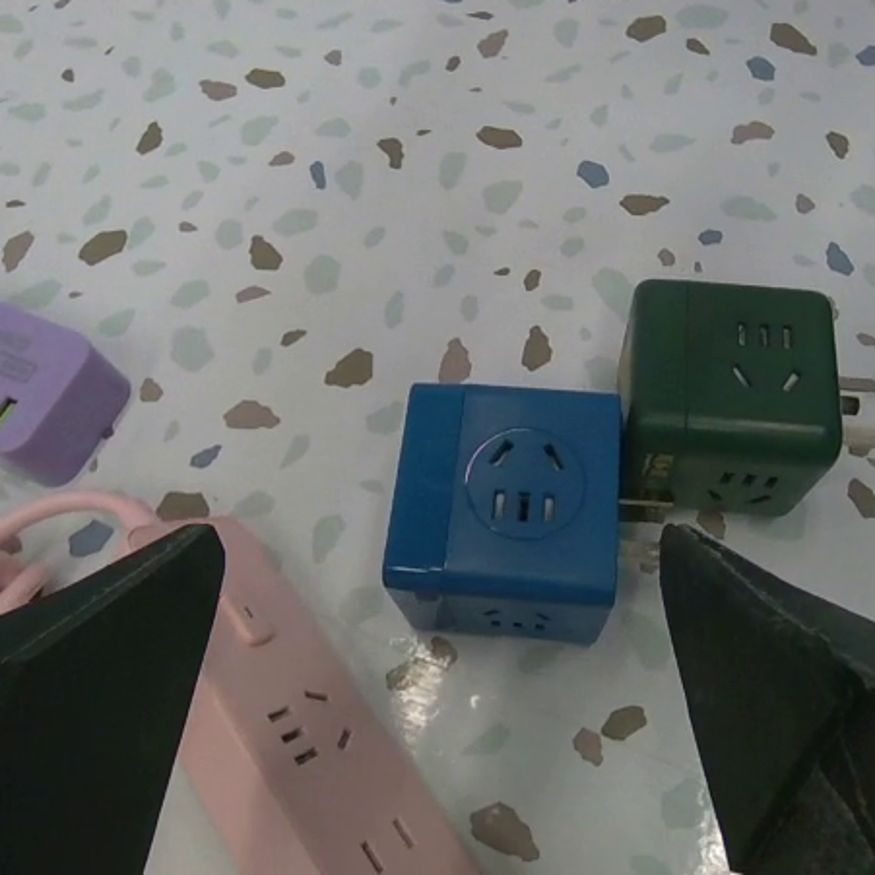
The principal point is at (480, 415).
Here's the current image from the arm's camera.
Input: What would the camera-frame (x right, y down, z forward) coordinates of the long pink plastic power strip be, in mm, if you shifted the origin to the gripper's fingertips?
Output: (-34, 66, 34)
